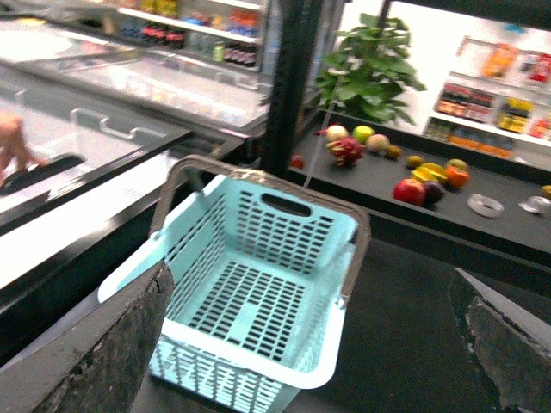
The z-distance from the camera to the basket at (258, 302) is 66.8 cm.
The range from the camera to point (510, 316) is 7.8 cm.
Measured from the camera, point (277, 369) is 35.3 cm away.
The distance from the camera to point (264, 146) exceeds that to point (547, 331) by 88.0 cm.
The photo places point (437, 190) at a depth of 112.7 cm.
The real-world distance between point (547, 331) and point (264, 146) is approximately 90.8 cm.
